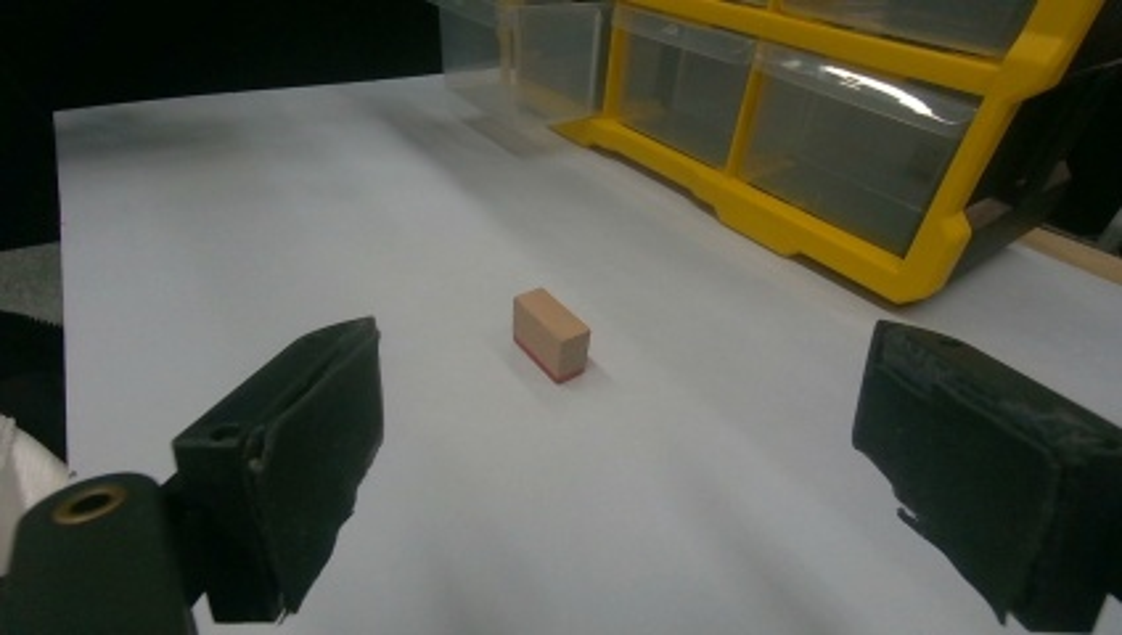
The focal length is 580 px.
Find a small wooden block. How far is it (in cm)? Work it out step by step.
Pixel: (551, 332)
Edge pixels: (516, 298), (583, 366)
Size in the image = sqrt((583 - 516)^2 + (366 - 298)^2) = 95 px
True size ≈ 4.0 cm
Distance from the camera = focal length * true size / size in the image = 580 * 4.0 / 95 = 24.4 cm
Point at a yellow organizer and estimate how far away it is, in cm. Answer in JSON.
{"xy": [832, 152], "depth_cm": 30.4}
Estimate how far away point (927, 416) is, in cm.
7.9
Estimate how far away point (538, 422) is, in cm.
22.1
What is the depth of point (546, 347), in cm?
23.5
